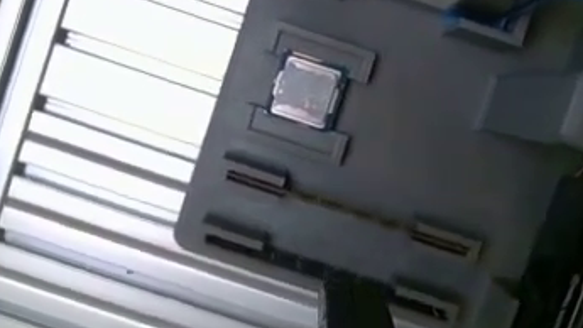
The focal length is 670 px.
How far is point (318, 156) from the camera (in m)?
0.36
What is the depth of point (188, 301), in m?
0.38
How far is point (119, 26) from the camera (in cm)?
37.5
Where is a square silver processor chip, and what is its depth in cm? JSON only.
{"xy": [308, 88], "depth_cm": 35.9}
